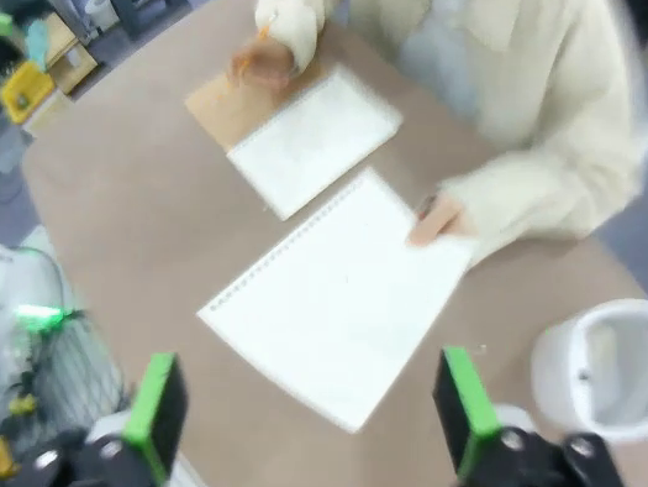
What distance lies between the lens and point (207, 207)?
0.60 meters

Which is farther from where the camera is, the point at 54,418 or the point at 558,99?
the point at 54,418

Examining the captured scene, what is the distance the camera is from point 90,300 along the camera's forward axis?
23.39 inches

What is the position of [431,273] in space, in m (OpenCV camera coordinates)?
(0.092, 0.026, 0.379)

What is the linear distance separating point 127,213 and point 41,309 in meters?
0.29

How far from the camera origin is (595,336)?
442 millimetres

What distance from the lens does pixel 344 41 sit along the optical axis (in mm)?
657

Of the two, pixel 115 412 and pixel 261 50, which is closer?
pixel 261 50

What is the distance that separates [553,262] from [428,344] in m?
0.19

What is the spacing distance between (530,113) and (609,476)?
530 mm

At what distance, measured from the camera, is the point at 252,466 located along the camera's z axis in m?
0.50

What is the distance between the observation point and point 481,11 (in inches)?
17.76

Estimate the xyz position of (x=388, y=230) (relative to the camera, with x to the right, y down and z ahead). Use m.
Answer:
(0.059, -0.012, 0.409)

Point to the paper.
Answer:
(342, 294)

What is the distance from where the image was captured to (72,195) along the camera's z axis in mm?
652

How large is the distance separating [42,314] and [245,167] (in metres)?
0.48

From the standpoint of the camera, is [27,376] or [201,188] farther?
[27,376]

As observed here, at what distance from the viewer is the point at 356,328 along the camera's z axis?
13.81 inches
